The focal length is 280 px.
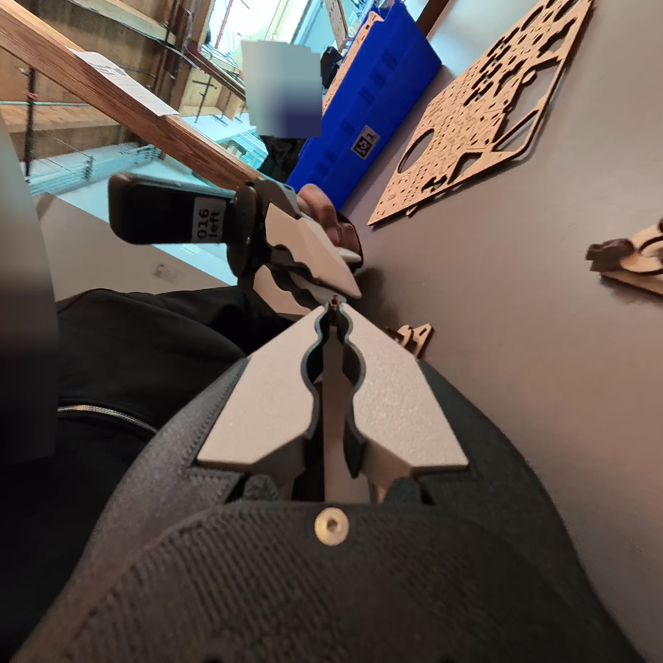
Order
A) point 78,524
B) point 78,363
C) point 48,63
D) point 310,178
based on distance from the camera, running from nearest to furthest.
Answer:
point 78,524
point 78,363
point 310,178
point 48,63

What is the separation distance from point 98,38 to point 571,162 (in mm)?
5645

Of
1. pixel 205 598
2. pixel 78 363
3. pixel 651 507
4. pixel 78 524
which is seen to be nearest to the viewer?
pixel 205 598

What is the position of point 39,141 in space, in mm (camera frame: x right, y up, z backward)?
(-3382, 2206, -3309)

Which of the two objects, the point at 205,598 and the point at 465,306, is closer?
the point at 205,598

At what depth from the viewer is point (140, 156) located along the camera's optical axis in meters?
4.667

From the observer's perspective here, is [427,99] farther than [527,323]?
Yes

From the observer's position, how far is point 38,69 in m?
1.405

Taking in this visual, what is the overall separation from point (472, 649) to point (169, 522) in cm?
5.3

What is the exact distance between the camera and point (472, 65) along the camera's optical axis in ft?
0.954

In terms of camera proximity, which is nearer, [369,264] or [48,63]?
[369,264]

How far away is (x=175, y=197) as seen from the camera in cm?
20.7

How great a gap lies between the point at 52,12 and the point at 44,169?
1.470 m

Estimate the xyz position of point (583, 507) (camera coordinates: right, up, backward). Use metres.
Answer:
(0.076, -0.053, -0.085)

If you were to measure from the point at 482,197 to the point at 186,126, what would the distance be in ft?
6.702

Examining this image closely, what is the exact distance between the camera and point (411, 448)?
6.7 cm

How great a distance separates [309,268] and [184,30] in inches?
264.24

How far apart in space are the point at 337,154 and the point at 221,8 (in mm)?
6654

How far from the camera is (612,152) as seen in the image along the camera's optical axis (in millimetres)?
125

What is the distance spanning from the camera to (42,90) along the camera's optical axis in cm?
311.1

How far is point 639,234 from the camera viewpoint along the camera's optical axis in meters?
0.094

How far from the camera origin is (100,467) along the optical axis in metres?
0.244

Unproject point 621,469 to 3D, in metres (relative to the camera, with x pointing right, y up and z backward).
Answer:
(0.084, -0.040, -0.082)
